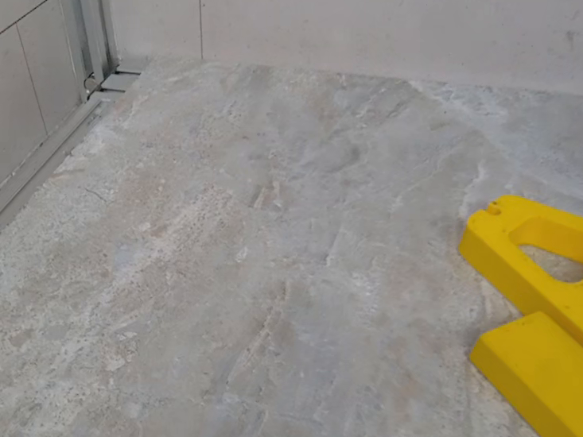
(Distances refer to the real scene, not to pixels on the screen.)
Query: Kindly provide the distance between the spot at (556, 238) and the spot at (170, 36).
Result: 320 millimetres.
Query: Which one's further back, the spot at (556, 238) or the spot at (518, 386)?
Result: The spot at (556, 238).
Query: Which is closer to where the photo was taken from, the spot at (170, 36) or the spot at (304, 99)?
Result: The spot at (304, 99).
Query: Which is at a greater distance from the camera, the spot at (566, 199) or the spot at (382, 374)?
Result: The spot at (566, 199).
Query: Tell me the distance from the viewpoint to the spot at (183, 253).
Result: 268 millimetres.
